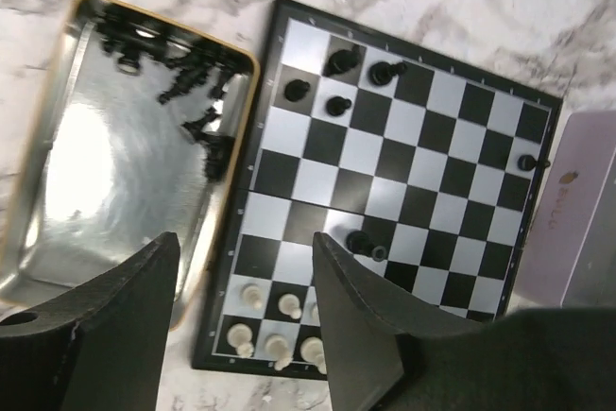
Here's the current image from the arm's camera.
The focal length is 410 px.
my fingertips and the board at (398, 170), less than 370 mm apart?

Yes

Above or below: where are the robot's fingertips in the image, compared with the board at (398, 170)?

Below

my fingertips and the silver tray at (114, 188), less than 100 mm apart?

No

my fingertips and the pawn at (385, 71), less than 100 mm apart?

No

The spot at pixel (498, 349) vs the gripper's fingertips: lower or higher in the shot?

Lower

